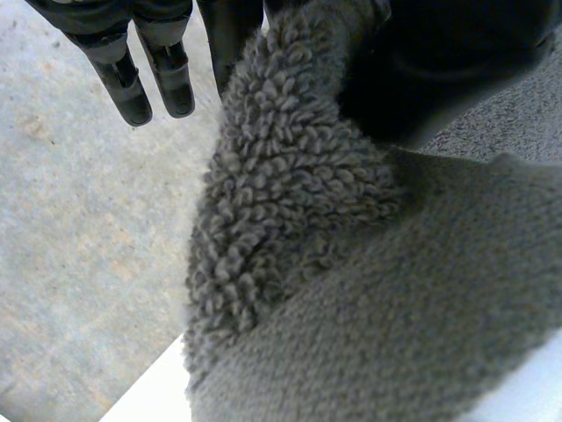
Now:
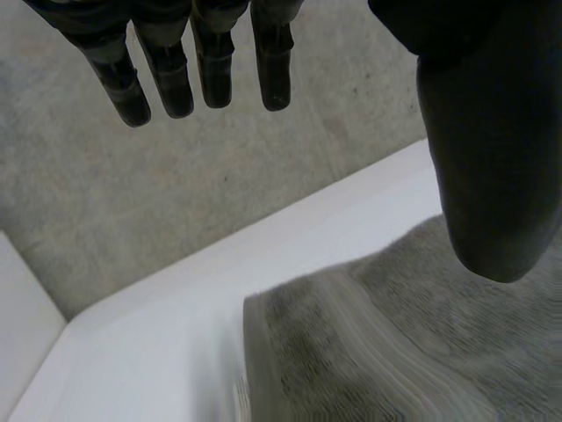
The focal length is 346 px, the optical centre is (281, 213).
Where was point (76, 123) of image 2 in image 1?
[17, 246]
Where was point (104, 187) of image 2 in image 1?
[66, 300]
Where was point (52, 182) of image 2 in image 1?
[8, 315]
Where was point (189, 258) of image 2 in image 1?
[178, 339]
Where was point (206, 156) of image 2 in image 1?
[163, 232]
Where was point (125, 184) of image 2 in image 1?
[88, 289]
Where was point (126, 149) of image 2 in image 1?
[78, 254]
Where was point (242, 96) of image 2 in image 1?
[179, 163]
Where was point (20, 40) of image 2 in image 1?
out of view
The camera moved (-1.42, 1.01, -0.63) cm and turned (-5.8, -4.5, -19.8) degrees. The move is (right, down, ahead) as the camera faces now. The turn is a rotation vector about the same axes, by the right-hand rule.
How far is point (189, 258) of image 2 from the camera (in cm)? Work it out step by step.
Same point in image 1: (178, 339)
Lens distortion: small
With the camera's turn undone = (178, 339) rotated by (5.8, 4.5, 19.8) degrees = (180, 264)
Disparity in x = 180 − 189 = -9 px, too small to triangulate
Depth ≈ 63.5 cm
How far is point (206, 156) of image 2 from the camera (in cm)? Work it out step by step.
Same point in image 1: (163, 232)
Lens distortion: small
With the camera's turn undone = (163, 232) rotated by (5.8, 4.5, 19.8) degrees = (198, 162)
Disparity in x = 198 − 206 = -8 px, too small to triangulate
Depth ≈ 62.5 cm
